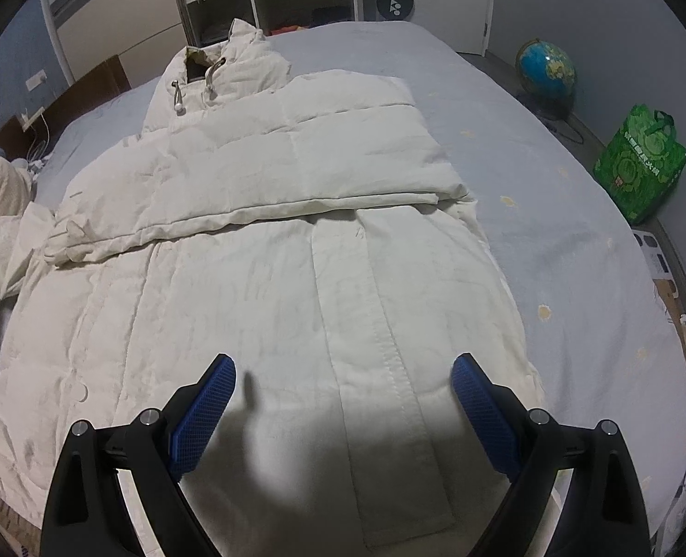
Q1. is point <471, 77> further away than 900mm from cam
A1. Nope

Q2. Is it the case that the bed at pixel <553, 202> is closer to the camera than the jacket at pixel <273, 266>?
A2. Nope

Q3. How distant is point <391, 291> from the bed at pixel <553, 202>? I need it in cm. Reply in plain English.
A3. Point <391, 291> lies at a distance from the bed at pixel <553, 202> of about 21.5cm.

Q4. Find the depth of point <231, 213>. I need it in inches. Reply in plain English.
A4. In this image, the depth of point <231, 213> is roughly 7.6in.

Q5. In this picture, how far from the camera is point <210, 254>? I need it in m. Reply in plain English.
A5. Along the camera's viewing axis, point <210, 254> is 0.189m out.

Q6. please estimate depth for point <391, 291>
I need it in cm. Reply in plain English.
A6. Point <391, 291> has a depth from the camera of 14.4cm.

